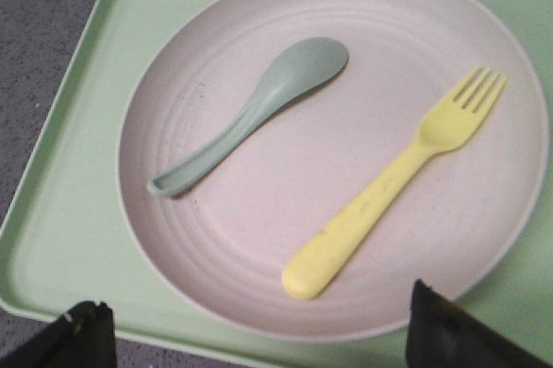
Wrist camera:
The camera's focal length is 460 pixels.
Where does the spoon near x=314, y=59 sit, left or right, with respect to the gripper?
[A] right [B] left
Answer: [A] right
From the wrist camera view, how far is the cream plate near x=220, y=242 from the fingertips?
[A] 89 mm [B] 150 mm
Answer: [B] 150 mm
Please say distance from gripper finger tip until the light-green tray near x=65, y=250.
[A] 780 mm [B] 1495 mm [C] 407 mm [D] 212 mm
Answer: [D] 212 mm
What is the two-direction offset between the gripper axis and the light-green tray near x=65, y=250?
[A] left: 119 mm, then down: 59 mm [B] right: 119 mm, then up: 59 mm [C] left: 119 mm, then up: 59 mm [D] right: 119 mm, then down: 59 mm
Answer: [A] left: 119 mm, then down: 59 mm
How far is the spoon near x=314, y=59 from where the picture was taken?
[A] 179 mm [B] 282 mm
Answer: [B] 282 mm
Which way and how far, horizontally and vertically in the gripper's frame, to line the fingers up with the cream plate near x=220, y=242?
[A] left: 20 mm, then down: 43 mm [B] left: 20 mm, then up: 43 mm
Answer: [A] left: 20 mm, then down: 43 mm
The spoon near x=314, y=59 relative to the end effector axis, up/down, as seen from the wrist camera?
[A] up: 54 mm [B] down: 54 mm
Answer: [A] up: 54 mm
